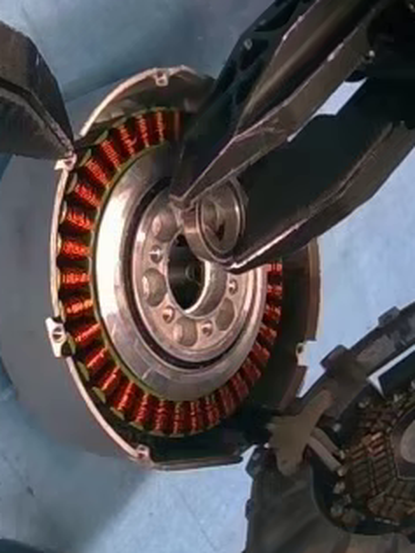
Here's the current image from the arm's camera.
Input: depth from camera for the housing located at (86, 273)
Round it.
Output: 0.15 m.
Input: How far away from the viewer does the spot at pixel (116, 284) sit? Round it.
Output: 0.15 m.
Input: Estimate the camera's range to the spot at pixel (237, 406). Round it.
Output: 0.18 m.
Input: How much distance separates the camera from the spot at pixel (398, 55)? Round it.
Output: 0.18 m.
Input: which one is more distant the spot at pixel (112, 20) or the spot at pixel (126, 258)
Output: The spot at pixel (112, 20).
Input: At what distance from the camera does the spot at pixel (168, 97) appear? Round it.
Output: 0.17 m.
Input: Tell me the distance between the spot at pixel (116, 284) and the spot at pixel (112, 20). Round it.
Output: 0.08 m.
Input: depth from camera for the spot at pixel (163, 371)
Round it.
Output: 0.16 m.
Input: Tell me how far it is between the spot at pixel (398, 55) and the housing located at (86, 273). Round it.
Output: 0.10 m.
